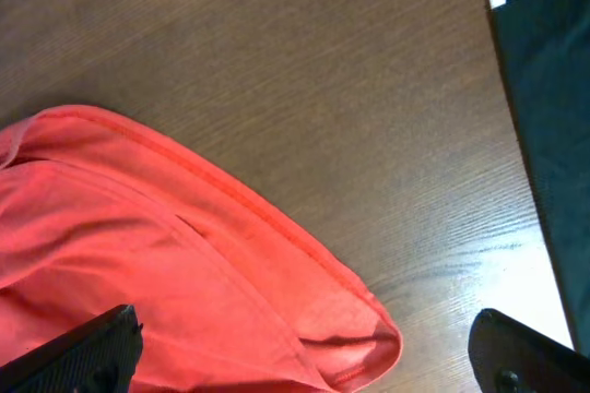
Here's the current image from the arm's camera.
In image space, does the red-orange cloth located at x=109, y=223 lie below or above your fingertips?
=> Above.
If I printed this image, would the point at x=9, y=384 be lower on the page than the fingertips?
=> Yes.
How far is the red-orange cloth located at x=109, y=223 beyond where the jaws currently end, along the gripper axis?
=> Approximately 18.1 centimetres.
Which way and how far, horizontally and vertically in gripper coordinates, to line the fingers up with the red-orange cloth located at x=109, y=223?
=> Left 16.1 centimetres / down 7.0 centimetres.
